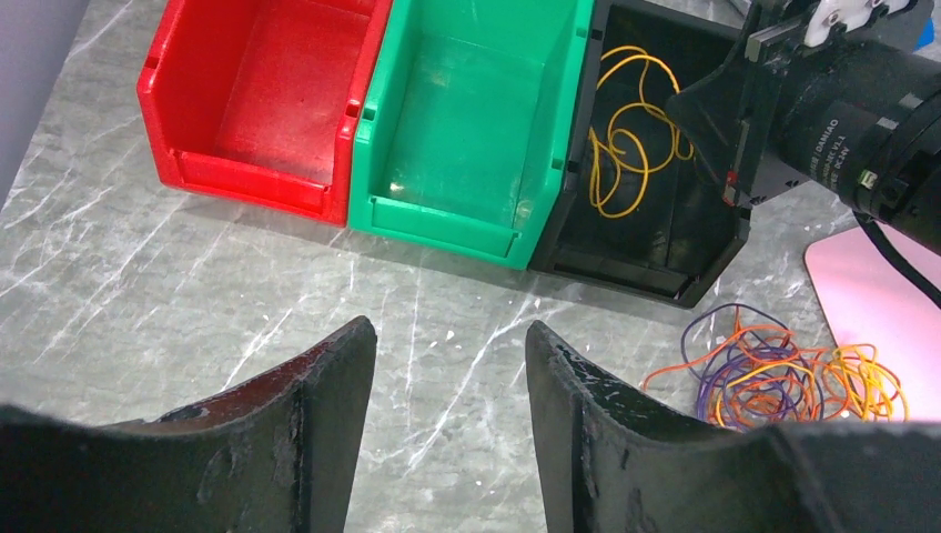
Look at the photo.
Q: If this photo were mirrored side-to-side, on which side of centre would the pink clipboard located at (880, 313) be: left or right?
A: left
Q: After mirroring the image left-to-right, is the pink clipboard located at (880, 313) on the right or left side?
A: left
